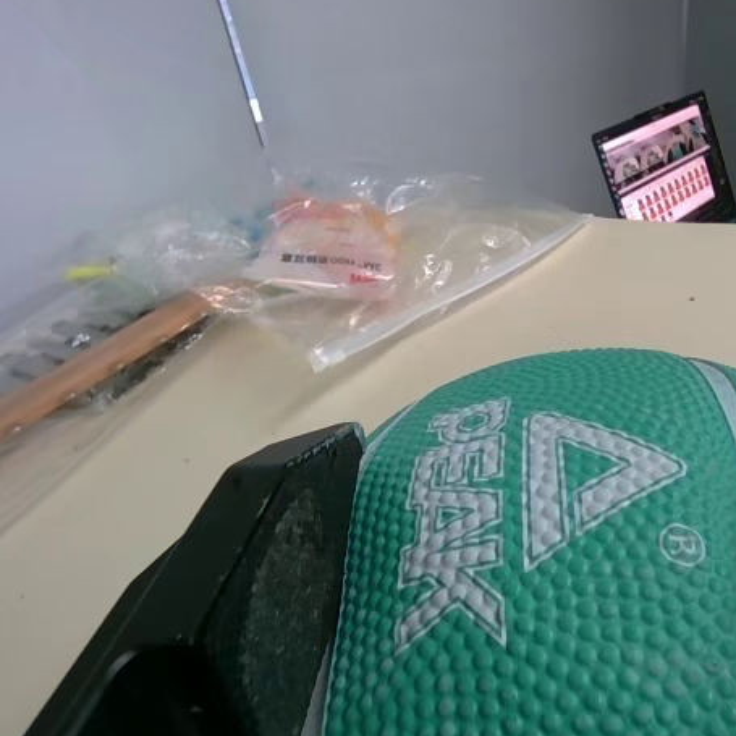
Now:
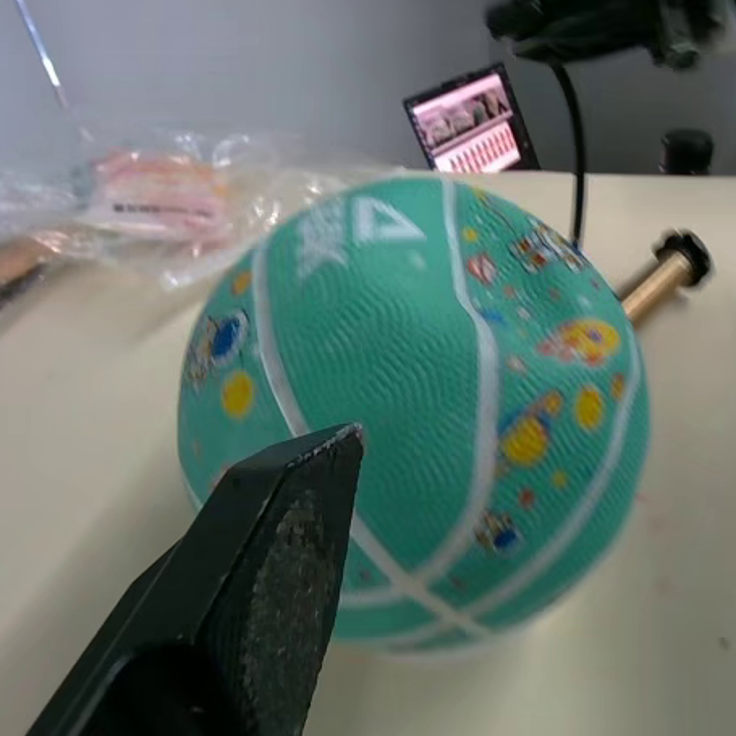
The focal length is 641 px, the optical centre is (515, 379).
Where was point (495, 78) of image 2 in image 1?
[694, 108]
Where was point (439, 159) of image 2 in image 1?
[626, 199]
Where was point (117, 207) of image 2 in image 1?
[285, 257]
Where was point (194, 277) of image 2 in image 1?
[347, 352]
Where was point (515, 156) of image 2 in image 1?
[709, 194]
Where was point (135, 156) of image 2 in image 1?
[307, 204]
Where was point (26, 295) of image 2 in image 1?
[185, 352]
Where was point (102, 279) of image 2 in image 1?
[260, 338]
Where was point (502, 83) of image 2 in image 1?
[701, 114]
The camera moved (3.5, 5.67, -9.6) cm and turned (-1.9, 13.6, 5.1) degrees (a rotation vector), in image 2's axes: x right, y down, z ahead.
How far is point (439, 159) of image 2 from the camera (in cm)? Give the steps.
In image 1: (626, 199)
Lens distortion: small
With the camera's turn undone = (626, 199) rotated by (1.9, -13.6, -5.1) degrees = (456, 175)
Disparity in x = 456 − 439 = 17 px
Pixels from centre = 456 − 515 = -59 px
Depth = (focal length × move right − pixels from centre × move ahead) ÷ disparity = (641 × 3.5 − (-59) × (-9.6)) ÷ 17 = (2243.5 − 566.4) ÷ 17 = 1677.1 ÷ 17 = 98.7 cm
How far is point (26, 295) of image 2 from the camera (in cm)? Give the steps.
In image 1: (185, 352)
Lens distortion: small
With the camera's turn undone = (185, 352) rotated by (1.9, -13.6, -5.1) degrees = (-42, 366)
Disparity in y = 366 − 295 = 71 px
Pixels from centre = 366 − 379 = -13 px
Depth = (focal length × move down − pixels from centre × move ahead) ÷ disparity = (641 × 5.67 − (-13) × (-9.6)) ÷ 71 = (3634.47 − 124.8) ÷ 71 = 3509.67 ÷ 71 = 49.4 cm
